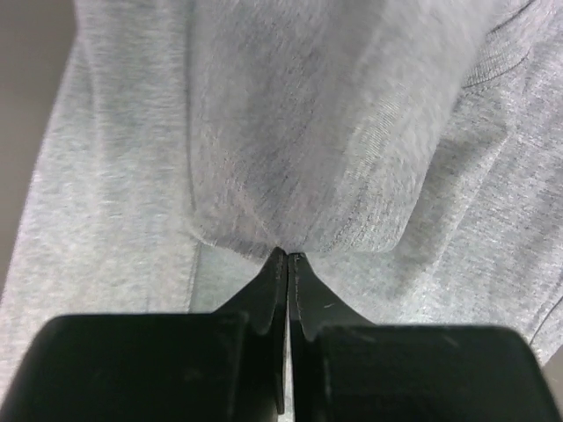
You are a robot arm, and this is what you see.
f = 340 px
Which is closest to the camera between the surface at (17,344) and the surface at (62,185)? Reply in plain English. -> The surface at (62,185) is closer.
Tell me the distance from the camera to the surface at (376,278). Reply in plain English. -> The depth is 189 millimeters.
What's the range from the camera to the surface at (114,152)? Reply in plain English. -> Looks like 192 millimeters.
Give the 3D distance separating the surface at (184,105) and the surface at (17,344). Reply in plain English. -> That's roughly 201 millimeters.
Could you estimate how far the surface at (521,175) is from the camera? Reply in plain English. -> 179 millimeters, roughly.
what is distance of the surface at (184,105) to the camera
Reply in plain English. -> The camera is 181 millimeters from the surface at (184,105).
